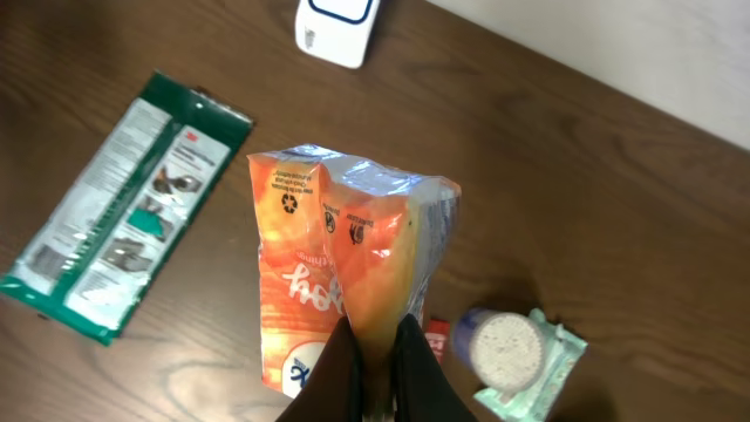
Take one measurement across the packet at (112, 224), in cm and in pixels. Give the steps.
Actual size ≈ 30.5 cm
Endpoints: (53, 318), (198, 92)
Apparent size = √((198 - 53)² + (318 - 92)²) = 269 px
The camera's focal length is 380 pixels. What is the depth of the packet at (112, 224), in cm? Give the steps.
Distance from the camera = focal length × actual size / apparent size = 380 × 30.5 / 269 = 43.1 cm
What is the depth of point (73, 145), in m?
0.453
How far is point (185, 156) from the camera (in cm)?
45.2
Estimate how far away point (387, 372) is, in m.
0.082
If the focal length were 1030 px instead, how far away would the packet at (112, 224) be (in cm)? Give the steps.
Distance from the camera = focal length × actual size / apparent size = 1030 × 30.5 / 269 = 116.8 cm
